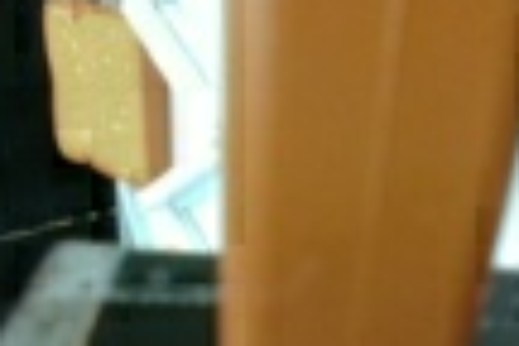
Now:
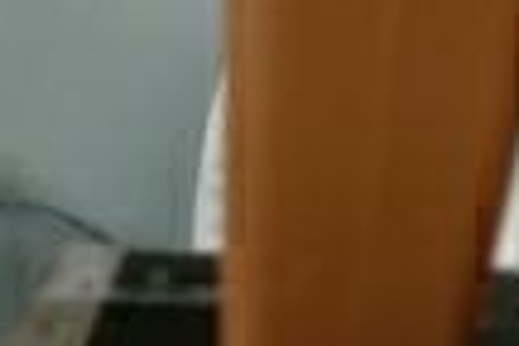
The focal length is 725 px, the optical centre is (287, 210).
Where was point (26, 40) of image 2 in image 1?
out of view
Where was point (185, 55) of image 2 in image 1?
out of view
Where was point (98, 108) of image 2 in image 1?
out of view
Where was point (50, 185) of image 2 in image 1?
out of view
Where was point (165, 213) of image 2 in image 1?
out of view
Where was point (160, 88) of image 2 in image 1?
out of view
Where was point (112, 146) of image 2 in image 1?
out of view
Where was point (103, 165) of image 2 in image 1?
out of view
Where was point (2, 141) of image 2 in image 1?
out of view
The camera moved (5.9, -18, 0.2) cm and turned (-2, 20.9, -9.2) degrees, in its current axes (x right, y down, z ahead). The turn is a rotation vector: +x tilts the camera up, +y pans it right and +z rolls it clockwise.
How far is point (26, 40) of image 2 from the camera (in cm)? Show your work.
In image 1: out of view, so can't triangulate
Depth by eye ≈ 27.9 cm
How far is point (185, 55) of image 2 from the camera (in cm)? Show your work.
In image 1: out of view, so can't triangulate
Depth by eye ≈ 24.2 cm
